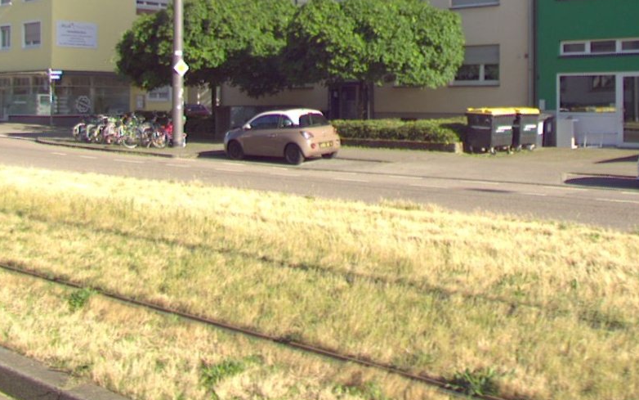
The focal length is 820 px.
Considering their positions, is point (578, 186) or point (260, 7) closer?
point (578, 186)

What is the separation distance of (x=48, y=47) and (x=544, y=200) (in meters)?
40.8

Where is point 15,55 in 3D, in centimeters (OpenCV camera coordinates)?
(-1889, -878, 5049)

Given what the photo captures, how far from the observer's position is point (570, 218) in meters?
10.5

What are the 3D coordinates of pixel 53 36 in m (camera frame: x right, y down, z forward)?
(-15.72, -9.40, 47.77)

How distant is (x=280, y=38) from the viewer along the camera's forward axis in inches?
1264

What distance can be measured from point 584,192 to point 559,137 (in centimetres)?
1182

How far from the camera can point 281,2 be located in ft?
105

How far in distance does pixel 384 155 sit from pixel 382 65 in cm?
325

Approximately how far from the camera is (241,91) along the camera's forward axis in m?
37.1

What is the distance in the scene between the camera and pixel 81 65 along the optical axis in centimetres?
4934

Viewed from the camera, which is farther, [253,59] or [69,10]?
[69,10]

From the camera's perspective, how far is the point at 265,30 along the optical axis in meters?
31.3

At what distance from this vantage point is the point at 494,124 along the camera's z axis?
77.1 feet

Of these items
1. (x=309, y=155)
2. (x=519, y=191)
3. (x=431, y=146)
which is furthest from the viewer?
(x=431, y=146)

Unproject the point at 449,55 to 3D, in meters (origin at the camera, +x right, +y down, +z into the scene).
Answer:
(4.21, -4.54, 25.95)

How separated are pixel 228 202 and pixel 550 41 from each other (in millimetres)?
19624

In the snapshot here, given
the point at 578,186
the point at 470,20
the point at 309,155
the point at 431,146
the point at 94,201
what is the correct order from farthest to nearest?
the point at 470,20 → the point at 431,146 → the point at 309,155 → the point at 578,186 → the point at 94,201

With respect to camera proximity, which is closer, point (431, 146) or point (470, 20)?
point (431, 146)

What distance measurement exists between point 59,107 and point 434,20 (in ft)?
97.6

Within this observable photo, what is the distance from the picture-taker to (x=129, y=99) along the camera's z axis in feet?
171

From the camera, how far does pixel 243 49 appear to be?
95.2 ft

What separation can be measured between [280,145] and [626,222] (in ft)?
44.7
